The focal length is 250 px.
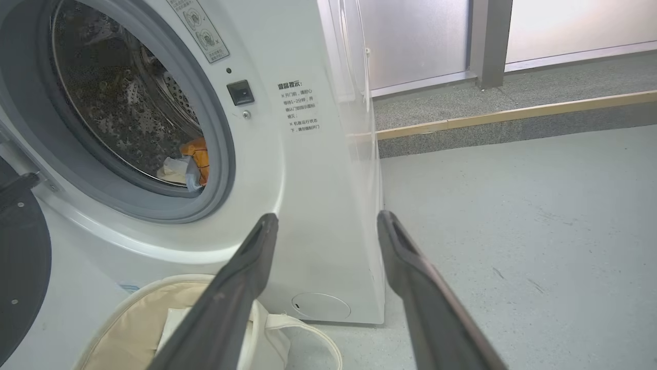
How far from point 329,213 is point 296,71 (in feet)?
0.544

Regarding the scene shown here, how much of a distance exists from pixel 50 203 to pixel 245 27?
49.2 cm

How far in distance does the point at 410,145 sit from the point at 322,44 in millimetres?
805

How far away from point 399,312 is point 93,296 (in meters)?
0.664

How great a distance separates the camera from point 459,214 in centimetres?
68.5

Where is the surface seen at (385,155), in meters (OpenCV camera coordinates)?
(0.226, -0.112, 0.972)

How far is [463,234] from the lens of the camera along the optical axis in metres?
0.627

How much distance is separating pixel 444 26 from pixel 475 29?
0.116 meters

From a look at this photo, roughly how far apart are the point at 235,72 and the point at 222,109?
4.6 centimetres

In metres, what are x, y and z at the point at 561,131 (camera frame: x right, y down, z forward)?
(0.812, -0.182, 0.833)

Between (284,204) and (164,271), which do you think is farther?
(164,271)

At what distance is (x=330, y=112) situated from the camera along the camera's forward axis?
233 millimetres

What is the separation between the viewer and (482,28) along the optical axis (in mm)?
887

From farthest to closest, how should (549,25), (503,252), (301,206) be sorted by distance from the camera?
1. (549,25)
2. (503,252)
3. (301,206)

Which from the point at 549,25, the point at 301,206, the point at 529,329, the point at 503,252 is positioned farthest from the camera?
the point at 549,25

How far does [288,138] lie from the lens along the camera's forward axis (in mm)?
257

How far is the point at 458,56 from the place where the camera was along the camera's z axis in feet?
3.318

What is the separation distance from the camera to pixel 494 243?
58.6 centimetres

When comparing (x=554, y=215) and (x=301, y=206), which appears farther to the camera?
(x=554, y=215)

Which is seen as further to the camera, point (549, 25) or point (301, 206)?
point (549, 25)

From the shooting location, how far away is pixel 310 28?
0.635ft

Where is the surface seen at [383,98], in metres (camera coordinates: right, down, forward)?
(0.254, -0.381, 1.117)

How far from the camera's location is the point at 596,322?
407mm
